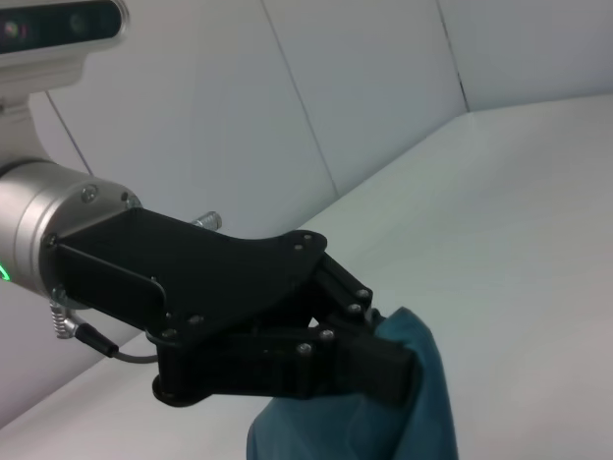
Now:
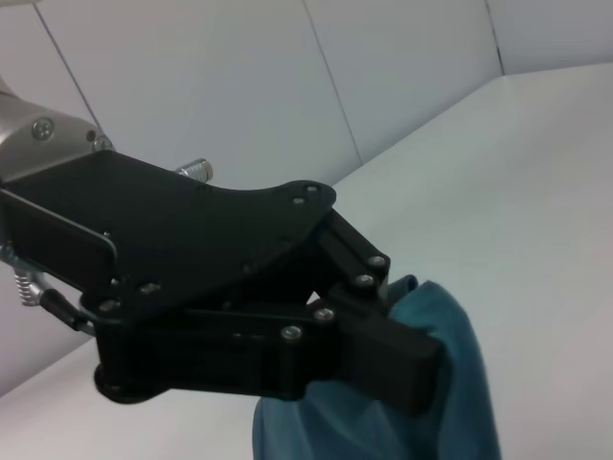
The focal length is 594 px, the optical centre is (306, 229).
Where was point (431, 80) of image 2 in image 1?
[401, 117]
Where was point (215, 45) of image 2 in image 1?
[198, 90]
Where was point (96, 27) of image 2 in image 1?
[86, 75]
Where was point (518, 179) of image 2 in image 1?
[483, 210]
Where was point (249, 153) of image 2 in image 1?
[231, 190]
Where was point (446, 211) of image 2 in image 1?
[418, 241]
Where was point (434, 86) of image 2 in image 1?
[404, 123]
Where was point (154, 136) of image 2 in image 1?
[141, 175]
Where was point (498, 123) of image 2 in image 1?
[464, 157]
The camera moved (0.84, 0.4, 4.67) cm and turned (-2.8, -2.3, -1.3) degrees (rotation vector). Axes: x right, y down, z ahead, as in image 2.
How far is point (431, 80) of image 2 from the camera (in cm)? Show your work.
Match in image 1: (401, 117)
Lens distortion: small
With the camera's turn undone = (401, 117) rotated by (2.8, 2.3, 1.3) degrees = (430, 88)
Shift in y = 88 - 80 = 8 px, too small to triangulate
Depth by eye: about 111.7 cm
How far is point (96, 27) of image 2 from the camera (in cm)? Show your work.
Match in image 1: (86, 75)
Lens distortion: small
With the camera's turn undone = (86, 75) rotated by (2.8, 2.3, 1.3) degrees = (114, 41)
Shift in x = 114 - 96 = 18 px
Pixels from centre = 114 - 306 = -192 px
Depth = (focal length * move right - pixels from centre * move ahead) / shift = (594 * 0.84 - (-192) * 4.67) / 18 = (498.96 - (-896.64)) / 18 = 1395.6 / 18 = 77.5 cm
